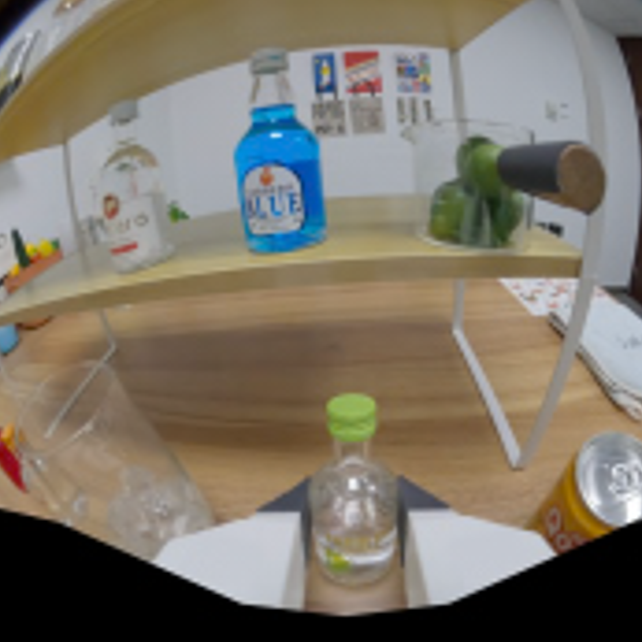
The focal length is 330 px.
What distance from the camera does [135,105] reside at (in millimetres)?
123

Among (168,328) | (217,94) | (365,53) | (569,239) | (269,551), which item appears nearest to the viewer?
(269,551)

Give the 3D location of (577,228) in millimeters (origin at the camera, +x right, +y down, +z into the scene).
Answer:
(1825, -687, 1718)

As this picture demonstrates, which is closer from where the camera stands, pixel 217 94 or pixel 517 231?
pixel 517 231

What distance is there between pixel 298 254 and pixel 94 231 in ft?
2.336

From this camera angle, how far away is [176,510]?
11.6 centimetres

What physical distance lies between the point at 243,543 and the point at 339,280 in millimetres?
101

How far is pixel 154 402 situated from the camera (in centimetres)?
30.4

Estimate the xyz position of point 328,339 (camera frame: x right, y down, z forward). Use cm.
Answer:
(0.8, 2.2, 37.7)

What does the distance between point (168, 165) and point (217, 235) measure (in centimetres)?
201.3

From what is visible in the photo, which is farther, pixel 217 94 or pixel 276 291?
pixel 217 94

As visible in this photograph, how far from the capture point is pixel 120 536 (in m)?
0.093

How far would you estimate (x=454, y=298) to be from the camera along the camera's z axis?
0.334 meters

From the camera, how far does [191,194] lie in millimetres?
1885

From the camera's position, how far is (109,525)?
90 mm

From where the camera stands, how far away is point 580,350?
27.3 cm

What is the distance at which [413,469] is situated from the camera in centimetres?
20.7

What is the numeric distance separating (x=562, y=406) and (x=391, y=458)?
0.167m

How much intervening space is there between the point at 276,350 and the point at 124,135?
282mm

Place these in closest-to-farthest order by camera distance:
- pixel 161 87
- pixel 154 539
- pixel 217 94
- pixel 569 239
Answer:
pixel 154 539 < pixel 161 87 < pixel 217 94 < pixel 569 239

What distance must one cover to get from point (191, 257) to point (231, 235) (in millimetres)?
42

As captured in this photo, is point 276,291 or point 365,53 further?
point 365,53

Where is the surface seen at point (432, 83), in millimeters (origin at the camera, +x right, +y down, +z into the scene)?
(618, -1404, 1431)
